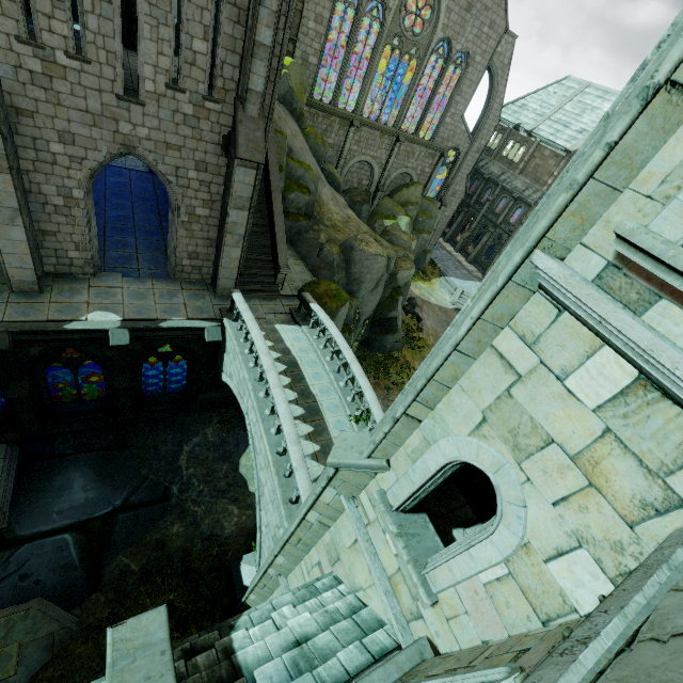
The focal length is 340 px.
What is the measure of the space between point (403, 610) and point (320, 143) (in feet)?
86.8

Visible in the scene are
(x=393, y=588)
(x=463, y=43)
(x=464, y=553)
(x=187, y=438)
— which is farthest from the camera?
(x=463, y=43)

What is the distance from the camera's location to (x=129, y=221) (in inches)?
664

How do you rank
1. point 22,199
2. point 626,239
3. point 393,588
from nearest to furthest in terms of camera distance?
1. point 626,239
2. point 393,588
3. point 22,199

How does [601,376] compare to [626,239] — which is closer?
[626,239]

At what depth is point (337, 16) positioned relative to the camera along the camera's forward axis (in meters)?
46.8

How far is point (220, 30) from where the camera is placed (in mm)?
9867

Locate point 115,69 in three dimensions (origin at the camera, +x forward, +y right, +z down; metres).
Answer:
(9.57, -6.33, -7.61)

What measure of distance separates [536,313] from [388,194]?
1351 inches

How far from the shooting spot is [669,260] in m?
2.20

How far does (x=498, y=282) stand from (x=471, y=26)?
34.9 meters

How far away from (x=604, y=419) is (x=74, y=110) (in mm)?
14103

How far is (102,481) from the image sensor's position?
14.3 metres

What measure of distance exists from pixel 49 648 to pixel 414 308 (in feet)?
92.4

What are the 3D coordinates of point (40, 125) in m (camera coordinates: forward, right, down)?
(9.76, -8.61, -6.17)

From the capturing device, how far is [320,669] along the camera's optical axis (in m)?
4.56

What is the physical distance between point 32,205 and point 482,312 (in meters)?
14.3

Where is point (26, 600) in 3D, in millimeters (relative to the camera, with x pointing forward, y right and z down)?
(10992, -10151, 8330)

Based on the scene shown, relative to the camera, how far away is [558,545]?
10.0ft

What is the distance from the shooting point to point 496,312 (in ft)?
10.9

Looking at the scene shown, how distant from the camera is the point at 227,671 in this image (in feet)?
15.3

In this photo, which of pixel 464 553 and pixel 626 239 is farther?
pixel 464 553

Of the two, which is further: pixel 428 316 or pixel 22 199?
pixel 428 316
